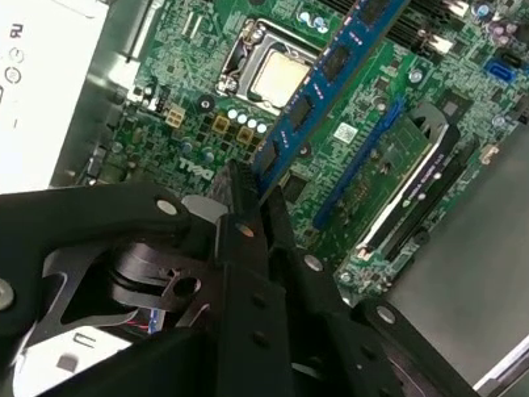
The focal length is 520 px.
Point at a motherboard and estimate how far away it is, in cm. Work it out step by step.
Position in the image: (452, 78)
Endpoints: (166, 2), (493, 157)
Apparent size = sqrt((493 - 166)**2 + (157 - 2)**2) = 362 px
Actual size ~ 23.9 cm
Distance = focal length * actual size / apparent size = 520 * 23.9 / 362 = 34.3 cm
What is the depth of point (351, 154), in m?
0.360
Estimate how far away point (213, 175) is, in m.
0.373
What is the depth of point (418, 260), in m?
0.394
